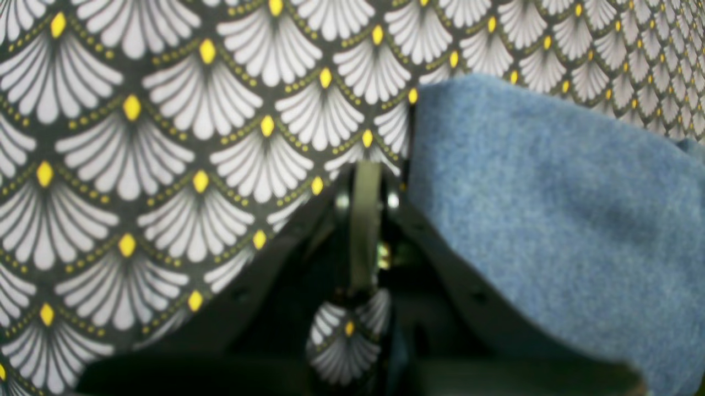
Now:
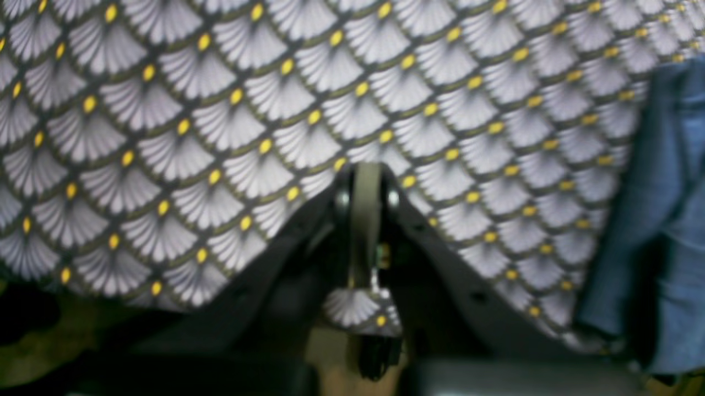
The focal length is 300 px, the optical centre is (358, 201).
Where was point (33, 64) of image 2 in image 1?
out of view
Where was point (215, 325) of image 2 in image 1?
on the gripper
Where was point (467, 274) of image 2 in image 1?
on the gripper
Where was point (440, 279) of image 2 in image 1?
on the gripper
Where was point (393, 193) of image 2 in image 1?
on the gripper
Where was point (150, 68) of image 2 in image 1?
out of view
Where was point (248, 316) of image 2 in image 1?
on the gripper
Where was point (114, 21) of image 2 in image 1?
out of view
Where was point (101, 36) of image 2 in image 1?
out of view
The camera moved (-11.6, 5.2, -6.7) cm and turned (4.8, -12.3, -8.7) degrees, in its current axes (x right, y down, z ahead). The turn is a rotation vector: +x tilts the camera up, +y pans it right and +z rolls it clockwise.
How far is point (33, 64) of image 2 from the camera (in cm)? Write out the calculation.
In image 1: out of view, so can't triangulate
Estimated depth ~ 13.4 cm
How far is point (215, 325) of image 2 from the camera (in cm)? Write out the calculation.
In image 1: it moves with the camera, so can't triangulate
Estimated depth ~ 5.6 cm
